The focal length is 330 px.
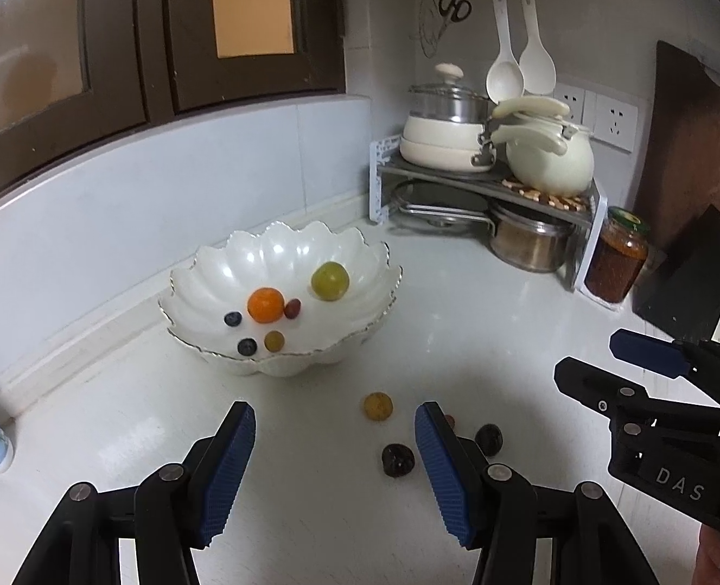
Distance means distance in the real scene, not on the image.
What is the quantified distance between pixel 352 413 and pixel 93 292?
35.9cm

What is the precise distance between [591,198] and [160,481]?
0.637 metres

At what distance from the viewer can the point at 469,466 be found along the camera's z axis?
0.251 feet

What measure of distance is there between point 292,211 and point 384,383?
0.351 metres

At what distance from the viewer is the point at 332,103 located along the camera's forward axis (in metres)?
0.519

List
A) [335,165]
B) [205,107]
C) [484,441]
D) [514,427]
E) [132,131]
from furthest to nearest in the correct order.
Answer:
1. [335,165]
2. [205,107]
3. [132,131]
4. [514,427]
5. [484,441]

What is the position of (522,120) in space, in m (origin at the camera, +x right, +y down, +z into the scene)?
(0.262, -0.277, 0.436)

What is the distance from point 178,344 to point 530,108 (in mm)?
604

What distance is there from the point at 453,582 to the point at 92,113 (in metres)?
0.632

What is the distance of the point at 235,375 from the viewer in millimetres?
337

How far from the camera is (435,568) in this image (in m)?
0.179

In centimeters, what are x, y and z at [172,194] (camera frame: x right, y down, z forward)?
(-24.4, -13.6, 37.8)

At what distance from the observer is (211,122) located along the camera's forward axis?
37.6cm

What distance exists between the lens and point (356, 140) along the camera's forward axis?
602 mm

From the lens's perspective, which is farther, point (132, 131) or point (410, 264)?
point (410, 264)

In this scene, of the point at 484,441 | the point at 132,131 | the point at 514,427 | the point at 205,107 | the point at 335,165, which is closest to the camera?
the point at 484,441

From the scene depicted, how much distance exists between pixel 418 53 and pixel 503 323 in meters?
0.613

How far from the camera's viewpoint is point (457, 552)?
18.9cm

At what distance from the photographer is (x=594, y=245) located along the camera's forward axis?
404mm

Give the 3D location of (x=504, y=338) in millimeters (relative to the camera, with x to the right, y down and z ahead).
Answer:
(182, 55, 389)

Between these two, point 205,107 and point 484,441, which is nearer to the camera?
point 484,441

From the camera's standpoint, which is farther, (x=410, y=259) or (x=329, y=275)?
(x=410, y=259)

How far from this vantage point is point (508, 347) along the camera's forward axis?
0.376 meters
